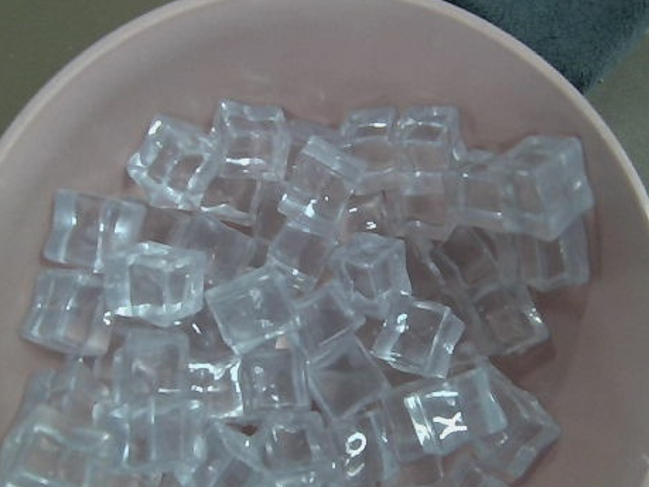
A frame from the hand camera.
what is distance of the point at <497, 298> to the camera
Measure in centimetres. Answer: 23 cm.
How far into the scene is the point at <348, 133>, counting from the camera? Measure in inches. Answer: 9 in.
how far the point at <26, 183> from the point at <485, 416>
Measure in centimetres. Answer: 15 cm.
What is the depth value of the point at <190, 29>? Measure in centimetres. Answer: 19 cm.
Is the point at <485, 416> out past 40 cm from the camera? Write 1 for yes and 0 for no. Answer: 0
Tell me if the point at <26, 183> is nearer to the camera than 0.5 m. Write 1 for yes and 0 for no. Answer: 1
